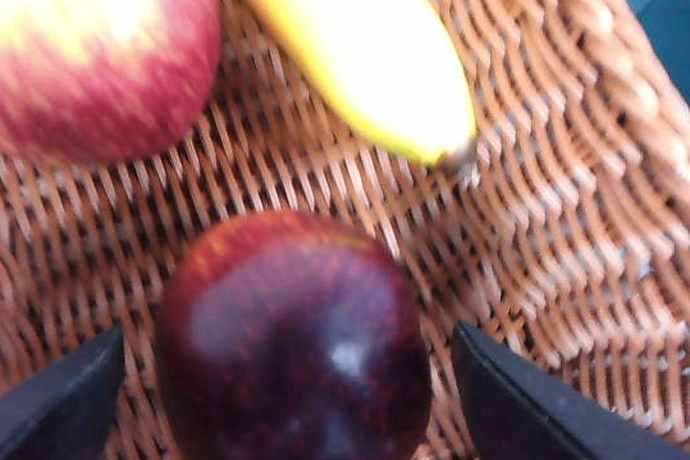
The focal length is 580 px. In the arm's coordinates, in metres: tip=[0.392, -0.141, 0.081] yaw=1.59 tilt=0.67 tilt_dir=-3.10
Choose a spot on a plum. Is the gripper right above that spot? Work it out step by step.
Plum: pixel (293, 356)
Going straight down, the gripper lands at: (294, 341)
Error right in the image ≈ 0.000 m
Error up in the image ≈ -0.004 m
Image right, in the arm's axes = (cos(yaw), sin(yaw)) = (cos(1.59), sin(1.59)) = (-0.019, 1.000)
Image up, in the arm's axes = (-sin(yaw), cos(yaw)) = (-1.000, -0.019)
Move = error right * image right + error up * image up = 0.000 * (-0.019, 1.000) + (-0.004) * (-1.000, -0.019) = (0.004, 0.000) m
New position = tip + move = (0.392, -0.141) + (0.004, 0.000) = (0.396, -0.141) m
Length of the move = sqrt(0.004^2 + 0.000^2) = 0.004 m
Lined up (within 0.02 m)? 0.004 < 0.02, so yes
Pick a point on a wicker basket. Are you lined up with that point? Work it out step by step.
Wicker basket: pixel (588, 150)
Going straight down, the gripper lands at: (294, 341)
Error right in the image ≈ 0.070 m
Error up in the image ≈ 0.045 m
Image right, in the arm's axes = (cos(yaw), sin(yaw)) = (cos(1.59), sin(1.59)) = (-0.019, 1.000)
Image up, in the arm's axes = (-sin(yaw), cos(yaw)) = (-1.000, -0.019)
Move = error right * image right + error up * image up = 0.070 * (-0.019, 1.000) + 0.045 * (-1.000, -0.019) = (-0.046, 0.069) m
New position = tip + move = (0.392, -0.141) + (-0.046, 0.069) = (0.346, -0.072) m
Length of the move = sqrt((-0.046)^2 + 0.069^2) = 0.083 m
Lined up (within 0.02 m)? 0.083 >= 0.02, so no
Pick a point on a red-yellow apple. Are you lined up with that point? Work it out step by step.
Red-yellow apple: pixel (56, 16)
Going straight down, the gripper lands at: (294, 341)
Error right in the image ≈ -0.045 m
Error up in the image ≈ 0.060 m
Image right, in the arm's axes = (cos(yaw), sin(yaw)) = (cos(1.59), sin(1.59)) = (-0.019, 1.000)
Image up, in the arm's axes = (-sin(yaw), cos(yaw)) = (-1.000, -0.019)
Move = error right * image right + error up * image up = -0.045 * (-0.019, 1.000) + 0.060 * (-1.000, -0.019) = (-0.059, -0.046) m
New position = tip + move = (0.392, -0.141) + (-0.059, -0.046) = (0.333, -0.187) m
Length of the move = sqrt((-0.059)^2 + (-0.046)^2) = 0.075 m
Lined up (within 0.02 m)? 0.075 >= 0.02, so no
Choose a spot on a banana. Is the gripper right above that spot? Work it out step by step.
Banana: pixel (345, 22)
Going straight down, the gripper lands at: (294, 341)
Error right in the image ≈ 0.012 m
Error up in the image ≈ 0.077 m
Image right, in the arm's axes = (cos(yaw), sin(yaw)) = (cos(1.59), sin(1.59)) = (-0.019, 1.000)
Image up, in the arm's axes = (-sin(yaw), cos(yaw)) = (-1.000, -0.019)
Move = error right * image right + error up * image up = 0.012 * (-0.019, 1.000) + 0.077 * (-1.000, -0.019) = (-0.077, 0.011) m
New position = tip + move = (0.392, -0.141) + (-0.077, 0.011) = (0.315, -0.130) m
Length of the move = sqrt((-0.077)^2 + 0.011^2) = 0.078 m
Lined up (within 0.02 m)? 0.078 >= 0.02, so no
